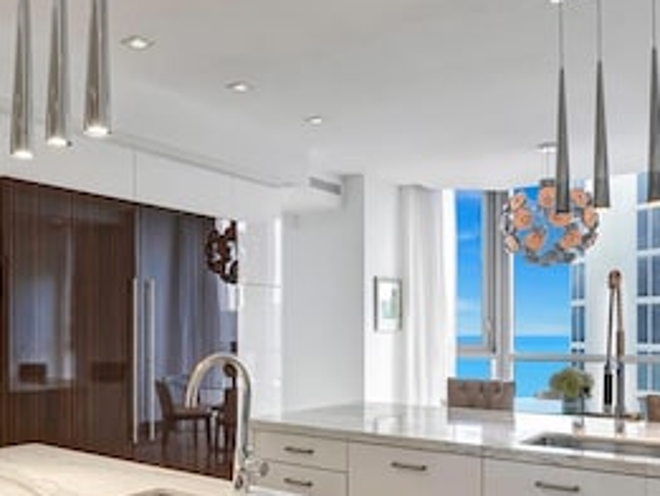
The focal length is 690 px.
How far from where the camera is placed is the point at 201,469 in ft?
15.0

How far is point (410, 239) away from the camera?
295 inches

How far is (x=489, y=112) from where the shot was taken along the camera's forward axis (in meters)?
5.01

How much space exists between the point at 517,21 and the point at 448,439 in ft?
6.63

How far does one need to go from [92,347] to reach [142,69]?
1613 millimetres

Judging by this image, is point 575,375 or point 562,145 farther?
point 575,375

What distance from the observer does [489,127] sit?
17.6ft

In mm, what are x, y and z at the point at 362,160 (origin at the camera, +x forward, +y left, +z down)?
(6276, -253, -727)

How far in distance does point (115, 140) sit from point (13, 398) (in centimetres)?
162

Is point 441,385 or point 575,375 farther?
point 441,385

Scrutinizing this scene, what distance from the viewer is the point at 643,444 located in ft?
8.97

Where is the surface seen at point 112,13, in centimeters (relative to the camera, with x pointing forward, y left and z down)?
(326, 102, -106)

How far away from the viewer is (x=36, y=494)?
1.75 m

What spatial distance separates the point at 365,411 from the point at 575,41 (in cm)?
217

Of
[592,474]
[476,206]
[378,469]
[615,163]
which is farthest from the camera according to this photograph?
[476,206]

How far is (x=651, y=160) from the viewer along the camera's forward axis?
2768 millimetres

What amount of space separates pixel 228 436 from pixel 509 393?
2.02m

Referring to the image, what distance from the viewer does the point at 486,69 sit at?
4.17m

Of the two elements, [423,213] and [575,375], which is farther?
[423,213]

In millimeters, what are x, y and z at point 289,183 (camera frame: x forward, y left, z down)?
(5645, 352, -486)

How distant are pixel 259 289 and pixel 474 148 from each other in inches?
84.1

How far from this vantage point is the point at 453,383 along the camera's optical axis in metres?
4.12

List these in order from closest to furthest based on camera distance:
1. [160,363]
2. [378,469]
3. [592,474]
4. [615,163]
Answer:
[592,474], [378,469], [160,363], [615,163]
